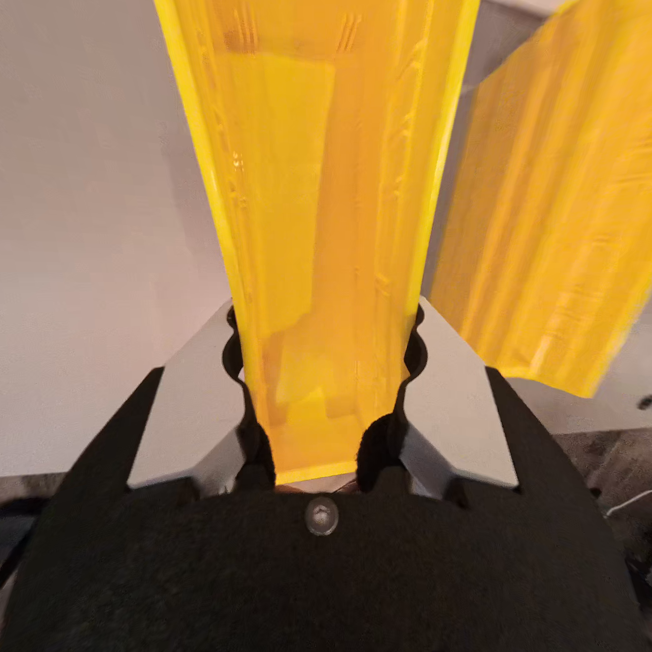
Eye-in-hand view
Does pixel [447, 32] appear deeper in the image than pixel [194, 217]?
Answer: no
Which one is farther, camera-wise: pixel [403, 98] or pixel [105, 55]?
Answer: Pixel [105, 55], by depth.
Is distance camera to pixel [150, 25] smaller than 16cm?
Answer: no
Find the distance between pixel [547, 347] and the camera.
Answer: Somewhere near 27.9cm.
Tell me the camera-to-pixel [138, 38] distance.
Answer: The camera is 22.9cm from pixel [138, 38].
